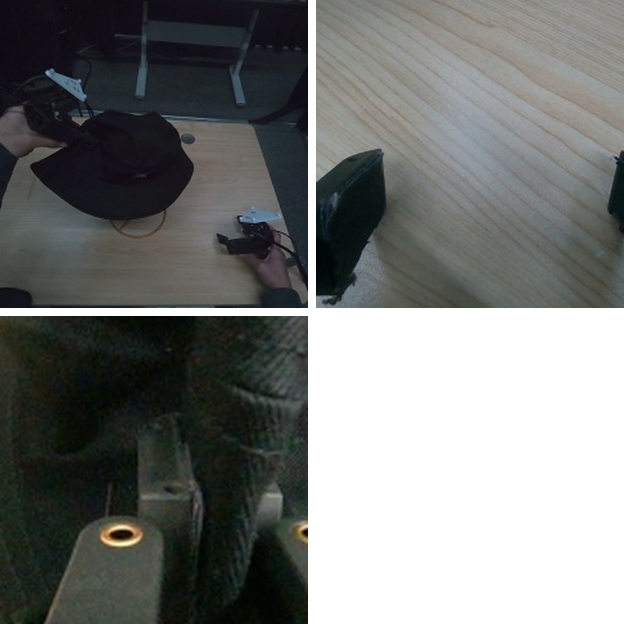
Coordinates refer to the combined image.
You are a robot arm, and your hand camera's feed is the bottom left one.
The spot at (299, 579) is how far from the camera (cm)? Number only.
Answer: 6.9
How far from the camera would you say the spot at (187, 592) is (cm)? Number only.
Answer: 8.8
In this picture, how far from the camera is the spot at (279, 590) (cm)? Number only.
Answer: 7.5
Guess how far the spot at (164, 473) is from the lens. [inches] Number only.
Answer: 3.5
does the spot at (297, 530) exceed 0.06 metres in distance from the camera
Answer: Yes.
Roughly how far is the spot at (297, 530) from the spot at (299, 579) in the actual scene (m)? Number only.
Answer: 0.012
